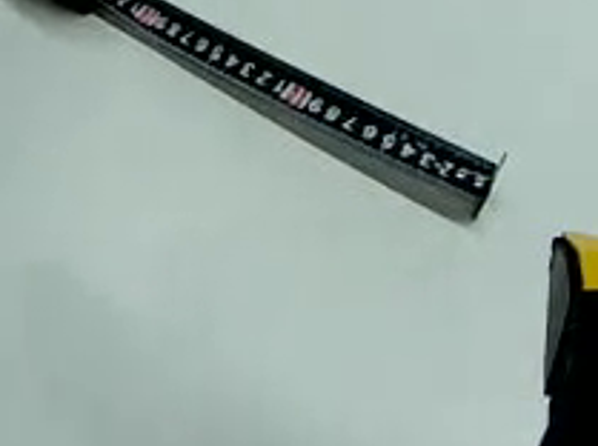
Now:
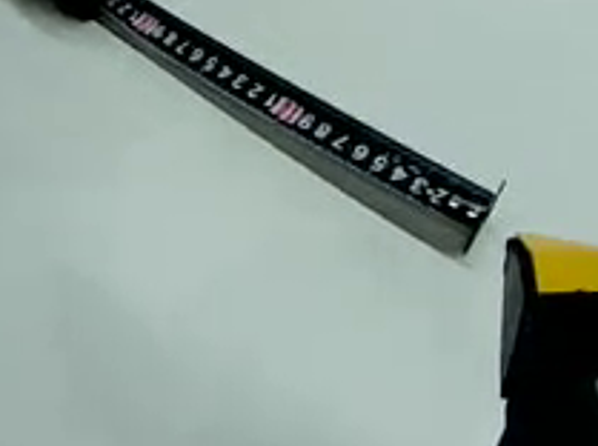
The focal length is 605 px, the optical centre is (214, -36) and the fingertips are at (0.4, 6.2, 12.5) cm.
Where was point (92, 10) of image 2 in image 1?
[91, 3]
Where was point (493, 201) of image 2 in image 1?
[495, 171]
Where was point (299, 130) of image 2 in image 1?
[310, 114]
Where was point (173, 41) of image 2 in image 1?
[176, 32]
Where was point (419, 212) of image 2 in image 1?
[429, 185]
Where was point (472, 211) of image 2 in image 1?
[478, 181]
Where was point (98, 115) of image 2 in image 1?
[94, 109]
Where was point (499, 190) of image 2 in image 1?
[501, 161]
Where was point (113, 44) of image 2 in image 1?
[113, 36]
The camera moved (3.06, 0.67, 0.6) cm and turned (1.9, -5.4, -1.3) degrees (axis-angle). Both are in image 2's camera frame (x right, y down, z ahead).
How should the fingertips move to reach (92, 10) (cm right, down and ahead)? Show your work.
Same point in image 1: (91, 3)
Lens distortion: small
Without the rotation = (91, 3) rotated by (-1.9, 5.4, 1.3) degrees = (148, 20)
Shift in x = 148 − 92 = 56 px
Pixels from centre = 148 − 214 = -66 px
Depth = (focal length × move right − pixels from centre × move ahead) / shift = (605 × 3.06 − (-66) × 0.6) / 56 = (1851.3 − (-39.6)) / 56 = 1890.9 / 56 = 33.8 cm
Right of the camera = (x − centre x) × depth / focal length = (92 − 214) × 33.8 / 605 = -6.8 cm
Down from the camera = (y − centre y) × depth / focal length = (10 − (-36)) × 33.8 / 605 = 2.6 cm
From the fingertips = (right, down, depth) − fingertips = (-6.8, 2.6, 33.8) − (0.4, 6.2, 12.5) = (-7.2, -3.6, 21.3) cm
If I closed now, would that point be between the fingertips? no
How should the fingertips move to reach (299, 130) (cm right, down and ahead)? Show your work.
Same point in image 1: (310, 114)
Lens distortion: small
Without the rotation = (310, 114) rotated by (-1.9, 5.4, 1.3) degrees = (367, 142)
Shift in x = 367 − 299 = 68 px
Pixels from centre = 367 − 214 = 153 px
Depth = (focal length × move right − pixels from centre × move ahead) / shift = (605 × 3.06 − 153 × 0.6) / 68 = (1851.3 − 91.8) / 68 = 1759.5 / 68 = 25.9 cm
Right of the camera ≈ 3.7 cm
Down from the camera ≈ 7.3 cm
From the fingertips = (right, down, depth) − fingertips = (3.7, 7.3, 25.9) − (0.4, 6.2, 12.5) = (3.3, 1.1, 13.4) cm
If I closed now, would that point be between the fingertips? no
